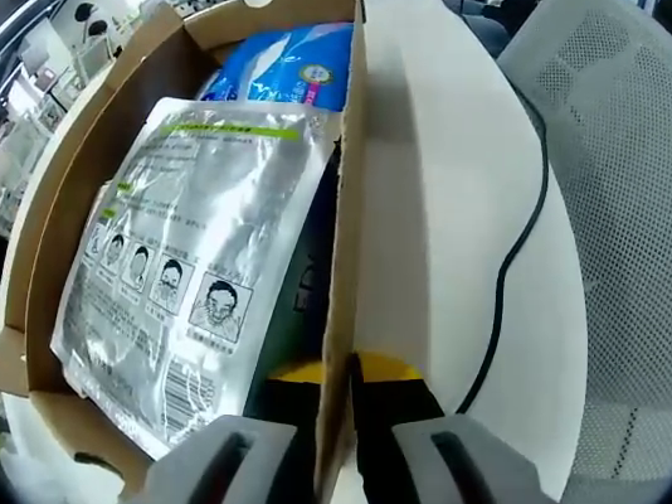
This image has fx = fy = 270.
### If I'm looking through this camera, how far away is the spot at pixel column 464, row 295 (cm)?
12.5 centimetres

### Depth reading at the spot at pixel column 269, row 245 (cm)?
8.5 centimetres

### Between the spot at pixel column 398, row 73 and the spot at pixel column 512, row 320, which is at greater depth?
The spot at pixel column 398, row 73

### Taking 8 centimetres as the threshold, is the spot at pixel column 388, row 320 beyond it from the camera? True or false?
True

